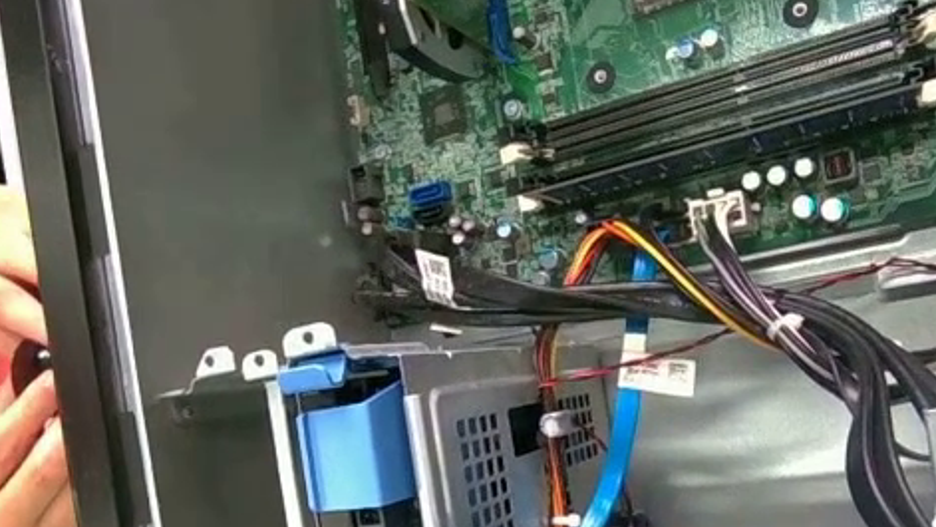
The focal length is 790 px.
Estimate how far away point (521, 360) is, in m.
0.265
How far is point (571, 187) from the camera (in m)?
0.295
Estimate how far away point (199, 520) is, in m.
0.241
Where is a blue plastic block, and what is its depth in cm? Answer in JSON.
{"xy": [358, 458], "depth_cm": 19.8}
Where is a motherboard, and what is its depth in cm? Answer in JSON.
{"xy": [575, 60], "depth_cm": 31.4}
